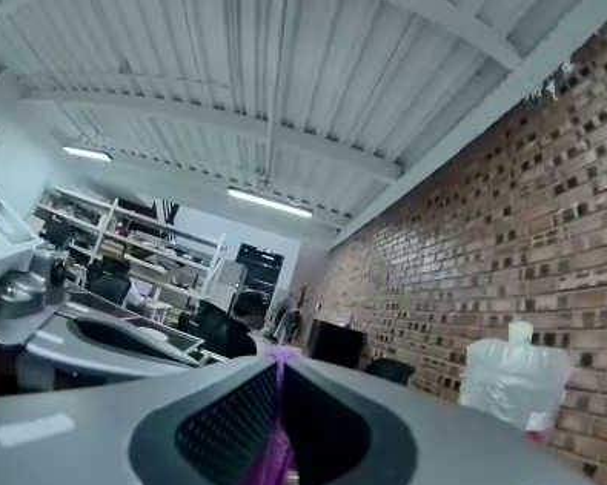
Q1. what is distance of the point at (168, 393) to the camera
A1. around 6.2 centimetres

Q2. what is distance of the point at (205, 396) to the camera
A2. around 6.5 centimetres

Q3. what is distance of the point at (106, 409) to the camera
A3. around 4.5 centimetres

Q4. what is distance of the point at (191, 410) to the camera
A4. around 5.6 centimetres

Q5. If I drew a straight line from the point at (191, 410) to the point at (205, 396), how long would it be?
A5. around 0.9 centimetres

